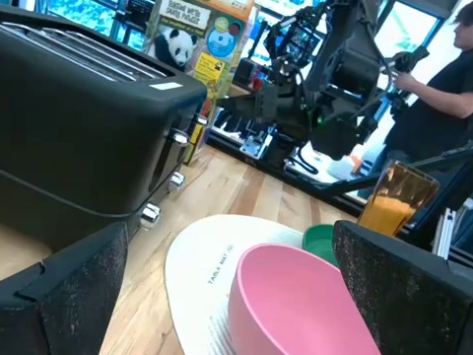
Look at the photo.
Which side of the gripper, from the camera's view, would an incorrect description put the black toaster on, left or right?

right

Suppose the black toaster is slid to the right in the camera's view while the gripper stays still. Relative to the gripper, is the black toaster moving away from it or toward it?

toward it

